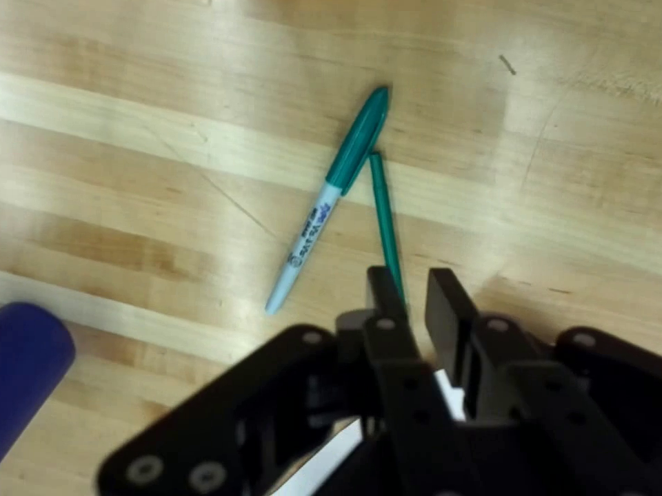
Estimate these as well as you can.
1. Identify the one closer to the camera: the point at <53, 262> or the point at <612, 209>.
point at <612, 209>
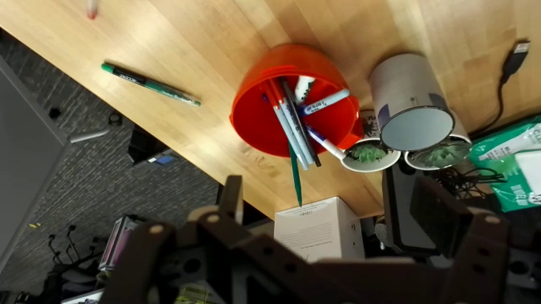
2. Identify the one closer to the camera: the point at <348, 172> or the point at <315, 68>.
point at <315, 68>
